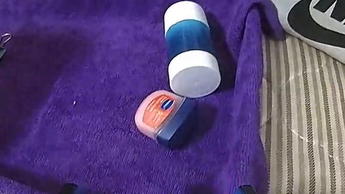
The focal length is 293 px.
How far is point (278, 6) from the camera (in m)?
0.216
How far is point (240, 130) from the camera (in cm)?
16.5
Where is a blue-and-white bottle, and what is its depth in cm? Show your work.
Position in the image: (190, 48)
Opposite edges: (166, 52), (213, 46)
Apparent size = √((213 - 166)² + (52 - 46)²) = 47 px
True size ≈ 3.4 cm
Distance = focal length × true size / apparent size = 293 × 3.4 / 47 = 21.2 cm
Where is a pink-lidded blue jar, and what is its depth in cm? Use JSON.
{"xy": [164, 115], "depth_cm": 18.8}
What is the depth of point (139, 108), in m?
0.197
